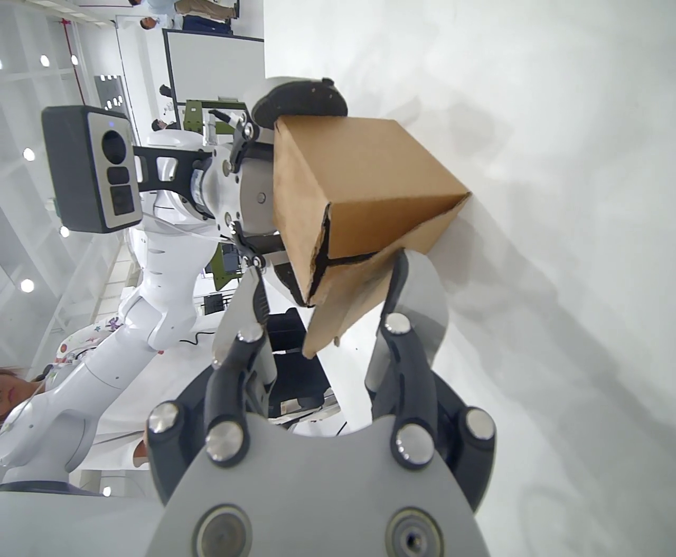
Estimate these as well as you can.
distance from camera to point x=591, y=138 (centimetres) = 8
point x=303, y=13 z-depth (centimetres) = 25
point x=453, y=281 depth (from camera) (centimetres) = 15
depth of point x=570, y=318 (centimetres) = 9
closest to lens, point x=121, y=270 or point x=405, y=375 = point x=405, y=375
estimated depth of point x=223, y=493 (centimetres) = 5
